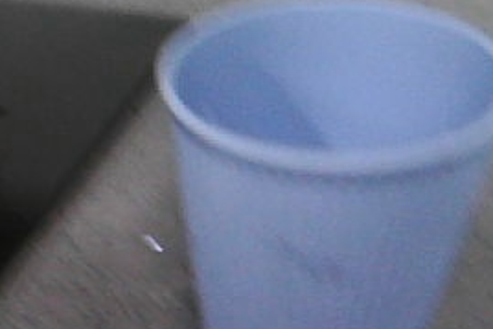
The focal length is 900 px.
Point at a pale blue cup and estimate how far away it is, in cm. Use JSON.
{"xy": [343, 120], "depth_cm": 25.3}
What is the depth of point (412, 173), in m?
0.185
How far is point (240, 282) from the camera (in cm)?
20.9
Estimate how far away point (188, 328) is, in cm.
29.5
